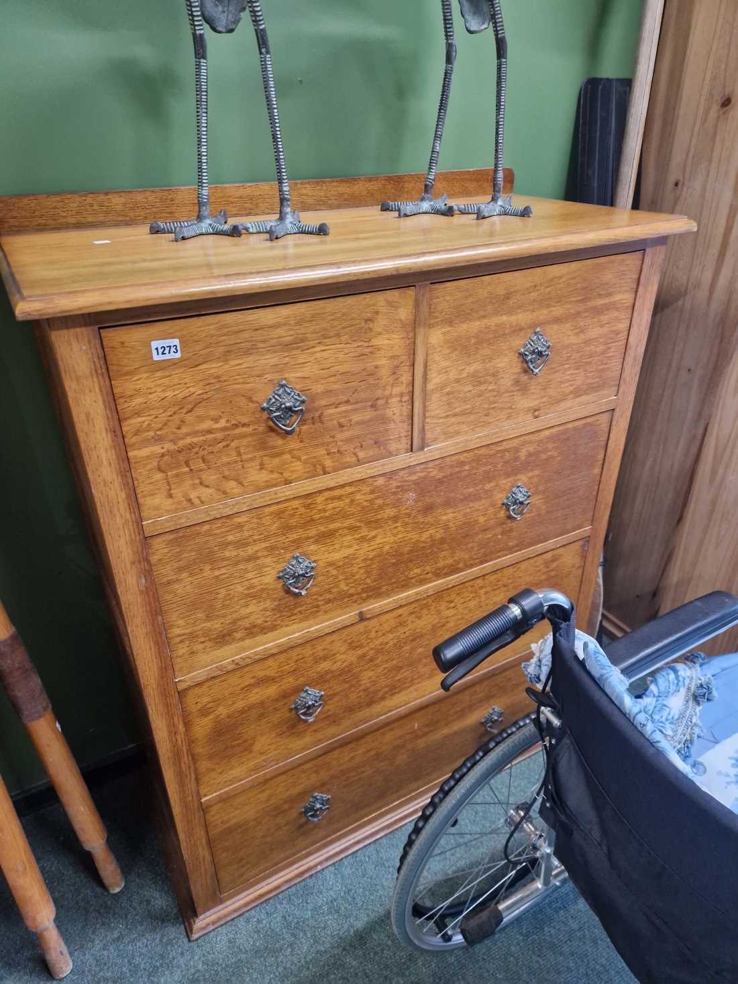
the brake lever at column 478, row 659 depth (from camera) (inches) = 36.3
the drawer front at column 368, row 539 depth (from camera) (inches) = 46.7
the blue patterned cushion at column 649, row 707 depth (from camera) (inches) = 43.5
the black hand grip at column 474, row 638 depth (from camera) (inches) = 36.3
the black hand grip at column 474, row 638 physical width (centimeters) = 2.9
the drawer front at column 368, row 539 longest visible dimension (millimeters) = 647
